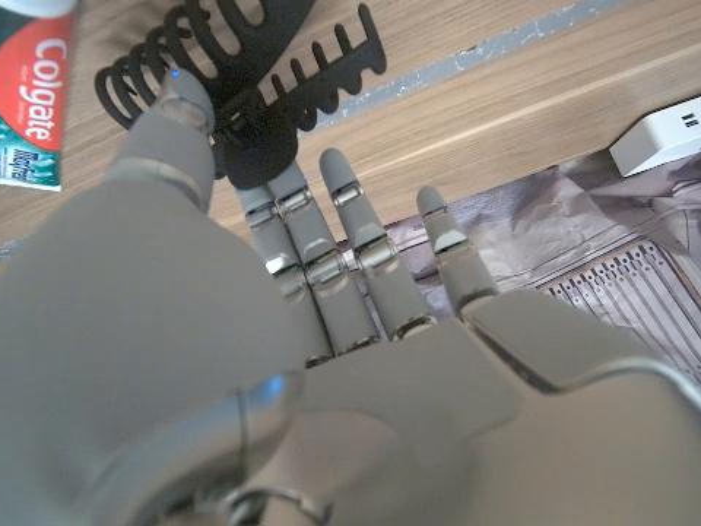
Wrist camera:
Which is farther from the spot the photo was taken from, pixel (x=489, y=76) or pixel (x=654, y=320)?
Pixel (x=654, y=320)

At what distance from the camera does pixel (x=552, y=98) appear? Roughly is fine.
~31 cm

Tell me the distance from the viewpoint to pixel (x=549, y=174). Roughly is fine.
~48 cm

Pixel (x=595, y=269) is how far from the camera? Roughly is fine.
~42 cm

From where this photo was taken, how far away is pixel (x=638, y=279)? Roughly is fine.
~40 cm

